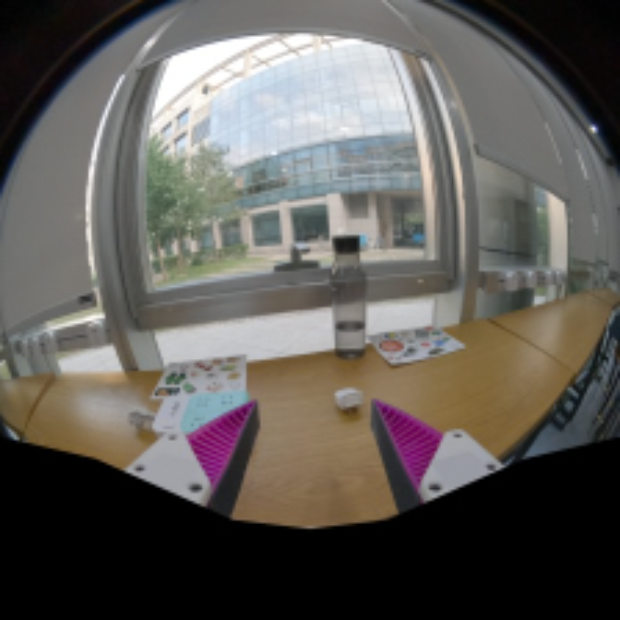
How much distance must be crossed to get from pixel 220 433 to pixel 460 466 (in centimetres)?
11.4

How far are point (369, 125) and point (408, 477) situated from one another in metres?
0.749

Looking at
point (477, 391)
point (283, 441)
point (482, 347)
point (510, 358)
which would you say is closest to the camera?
point (283, 441)

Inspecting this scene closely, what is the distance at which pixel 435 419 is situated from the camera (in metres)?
0.303

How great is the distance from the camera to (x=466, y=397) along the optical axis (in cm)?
33.1

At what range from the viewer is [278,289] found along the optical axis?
55.9cm

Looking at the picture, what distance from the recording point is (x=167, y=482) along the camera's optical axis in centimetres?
5.7

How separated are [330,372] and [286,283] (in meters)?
0.238

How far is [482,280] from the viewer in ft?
2.153

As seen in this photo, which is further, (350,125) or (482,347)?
(350,125)

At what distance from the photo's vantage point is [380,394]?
38.6 centimetres

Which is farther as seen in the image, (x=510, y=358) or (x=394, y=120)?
(x=394, y=120)

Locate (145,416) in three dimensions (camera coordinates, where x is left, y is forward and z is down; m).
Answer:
(0.273, 0.299, 0.177)

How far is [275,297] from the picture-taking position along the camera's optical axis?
572mm

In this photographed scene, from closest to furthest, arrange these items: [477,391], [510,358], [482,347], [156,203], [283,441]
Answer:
1. [283,441]
2. [477,391]
3. [510,358]
4. [482,347]
5. [156,203]

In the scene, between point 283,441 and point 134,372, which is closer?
point 283,441

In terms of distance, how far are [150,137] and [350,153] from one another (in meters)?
0.577

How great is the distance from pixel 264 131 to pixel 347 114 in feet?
0.777

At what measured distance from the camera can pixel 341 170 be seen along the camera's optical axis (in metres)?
0.560

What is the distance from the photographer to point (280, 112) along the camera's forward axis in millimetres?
482

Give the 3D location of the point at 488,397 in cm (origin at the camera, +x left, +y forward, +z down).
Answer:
(-30.9, 31.2, 15.3)

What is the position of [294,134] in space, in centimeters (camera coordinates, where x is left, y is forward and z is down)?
(4.1, 51.1, -45.8)

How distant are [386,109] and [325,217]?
1.373 ft
